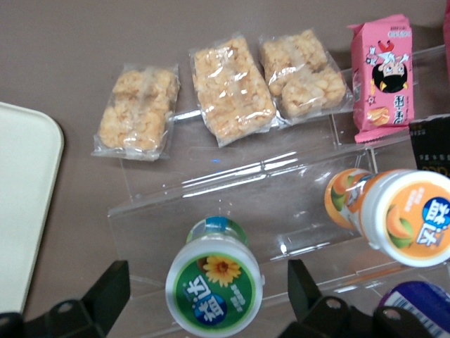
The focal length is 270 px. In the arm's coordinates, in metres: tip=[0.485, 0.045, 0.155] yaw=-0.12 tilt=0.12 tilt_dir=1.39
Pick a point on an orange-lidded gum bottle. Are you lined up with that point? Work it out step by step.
Orange-lidded gum bottle: at (408, 215)
Going straight down, the gripper lands at: (211, 262)
Error right in the picture ~ 0.110 m
Error up in the picture ~ 0.025 m
Picture right, in the arm's axes = (cos(yaw), sin(yaw)) = (cos(-0.12), sin(-0.12)) = (0.993, -0.120)
Picture up, in the arm's axes = (-sin(yaw), cos(yaw)) = (0.120, 0.993)
Move = error right * picture right + error up * picture up = 0.110 * (0.993, -0.120) + 0.025 * (0.120, 0.993) = (0.112, 0.012) m
New position = tip + move = (0.485, 0.045) + (0.112, 0.012) = (0.597, 0.057) m
Distance to move = sqrt(0.112**2 + 0.012**2) = 0.113 m
Lined up (within 0.02 m)? 0.113 >= 0.02, so no
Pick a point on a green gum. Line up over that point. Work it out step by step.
Green gum: at (213, 284)
Going straight down, the gripper lands at: (211, 262)
Error right in the picture ~ 0.001 m
Error up in the picture ~ -0.011 m
Picture right, in the arm's axes = (cos(yaw), sin(yaw)) = (cos(-0.12), sin(-0.12)) = (0.993, -0.120)
Picture up, in the arm's axes = (-sin(yaw), cos(yaw)) = (0.120, 0.993)
Move = error right * picture right + error up * picture up = 0.001 * (0.993, -0.120) + (-0.011) * (0.120, 0.993) = (0.000, -0.011) m
New position = tip + move = (0.485, 0.045) + (0.000, -0.011) = (0.485, 0.034) m
Distance to move = sqrt(0.000**2 + (-0.011)**2) = 0.011 m
Lined up before moving (within 0.02 m)? 0.011 < 0.02, so yes
